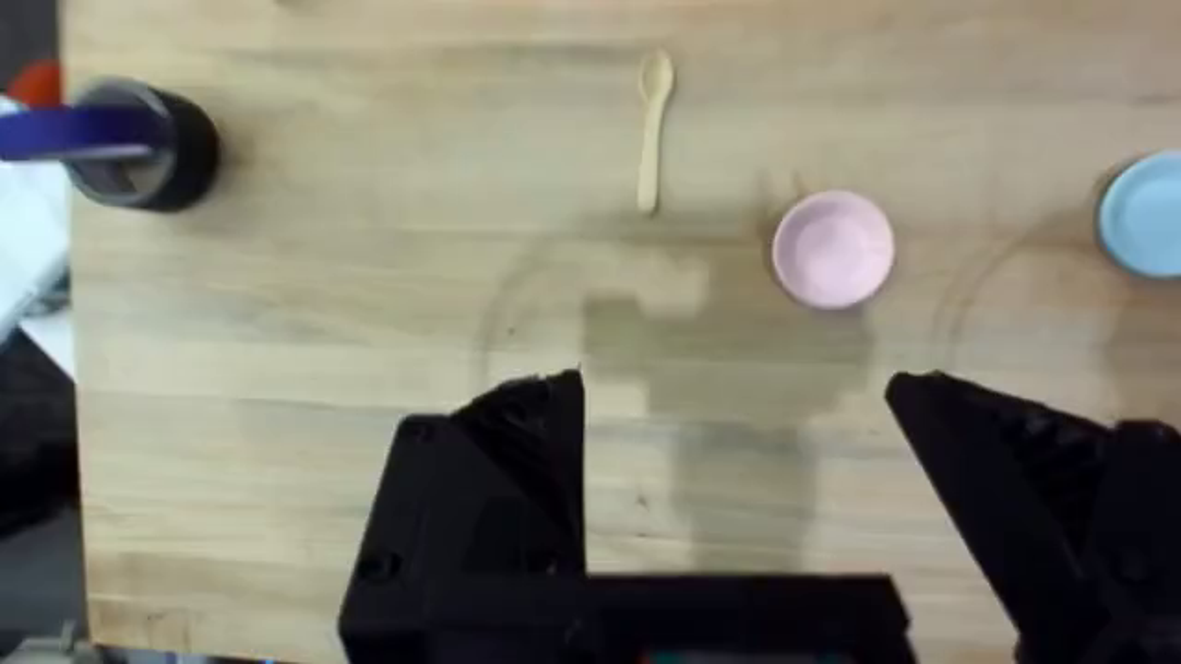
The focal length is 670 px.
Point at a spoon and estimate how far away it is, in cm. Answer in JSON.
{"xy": [650, 130], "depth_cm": 47.8}
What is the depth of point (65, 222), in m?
0.593
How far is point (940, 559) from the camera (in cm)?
47.6
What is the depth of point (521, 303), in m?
0.501
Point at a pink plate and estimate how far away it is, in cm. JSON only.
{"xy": [831, 249], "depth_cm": 46.2}
